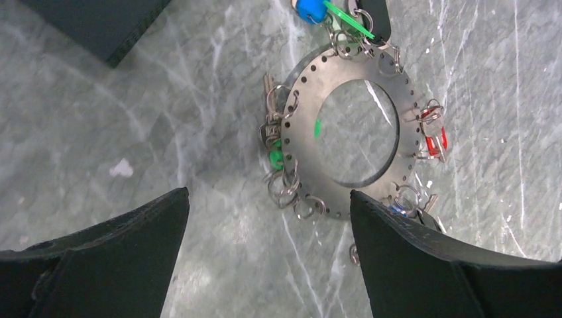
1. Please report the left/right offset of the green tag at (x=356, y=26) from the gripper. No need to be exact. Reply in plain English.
The sideways correction needed to align the end effector with the green tag at (x=356, y=26) is 6 cm to the right.
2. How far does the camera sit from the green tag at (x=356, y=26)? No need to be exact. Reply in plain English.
Seen from the camera, the green tag at (x=356, y=26) lies at a depth of 20 cm.
